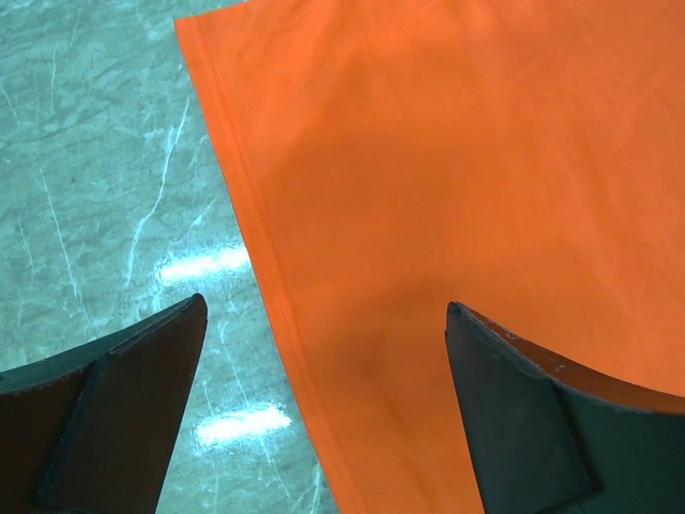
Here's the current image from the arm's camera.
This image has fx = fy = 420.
straight-line distance the spot at (516, 75) to the spot at (594, 435) (inches) = 11.3
distance camera to the spot at (287, 398) (inches) = 10.9
depth reading for the spot at (667, 376) (inches) = 11.2
depth to the spot at (138, 335) (inches) = 4.1
depth reading for the spot at (516, 75) (inches) = 11.4
the spot at (594, 435) camera range (inches) = 2.4
